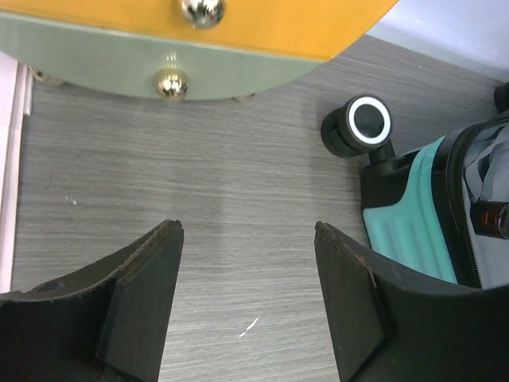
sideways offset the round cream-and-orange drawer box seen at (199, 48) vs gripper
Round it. 3 centimeters left
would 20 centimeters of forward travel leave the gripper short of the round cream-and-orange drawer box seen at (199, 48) no
